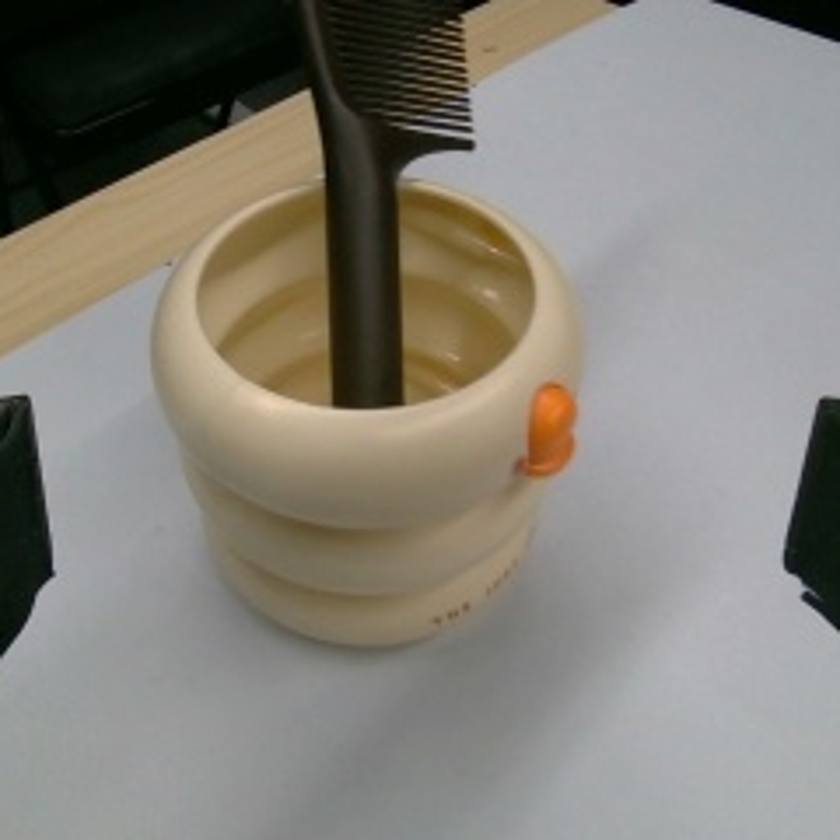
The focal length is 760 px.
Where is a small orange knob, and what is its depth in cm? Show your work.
Position in the image: (551, 428)
Edges: (543, 476), (560, 386)
Apparent size = sqrt((560 - 543)^2 + (476 - 386)^2) = 92 px
Actual size: about 2.0 cm
Distance = focal length * actual size / apparent size = 760 * 2.0 / 92 = 16.5 cm
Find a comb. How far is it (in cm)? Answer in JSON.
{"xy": [376, 180], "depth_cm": 18.5}
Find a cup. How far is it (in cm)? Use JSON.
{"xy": [376, 421], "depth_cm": 15.2}
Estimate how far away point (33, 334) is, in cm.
33.4
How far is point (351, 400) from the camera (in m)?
0.191
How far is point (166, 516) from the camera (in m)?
0.250
